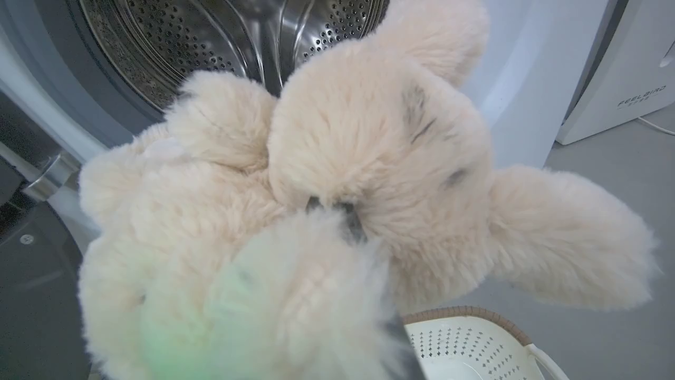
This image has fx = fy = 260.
The point at column 49, row 304 is at a depth of 19.5 centimetres.
The point at column 600, row 143 is at a depth of 62.2 centimetres.
The point at column 57, row 56 is at a depth of 16.6 centimetres.
The point at column 600, row 97 is at a depth of 52.9 centimetres.
The point at column 129, row 95 is at a depth of 23.3 centimetres.
